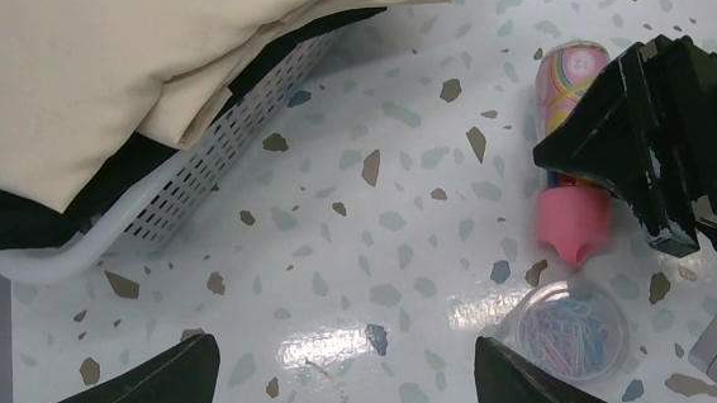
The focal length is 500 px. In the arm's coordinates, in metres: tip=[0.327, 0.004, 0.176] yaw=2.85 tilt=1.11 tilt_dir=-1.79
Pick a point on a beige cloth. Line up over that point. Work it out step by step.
Beige cloth: at (86, 50)
Where the gripper would land: (394, 371)
Error right in the image ≈ -0.114 m
Error up in the image ≈ 0.126 m
Image right, in the arm's axes = (cos(yaw), sin(yaw)) = (cos(2.85), sin(2.85)) = (-0.958, 0.287)
Image up, in the arm's axes = (-sin(yaw), cos(yaw)) = (-0.287, -0.958)
Move = error right × image right + error up × image up = -0.114 × (-0.958, 0.287) + 0.126 × (-0.287, -0.958) = (0.073, -0.153) m
Goal = tip + move = (0.327, 0.004) + (0.073, -0.153) = (0.400, -0.149) m
Distance to move = √(0.073² + (-0.153)²) = 0.170 m
Lined up before the move (within 0.02 m)? 0.170 ≥ 0.02, so no
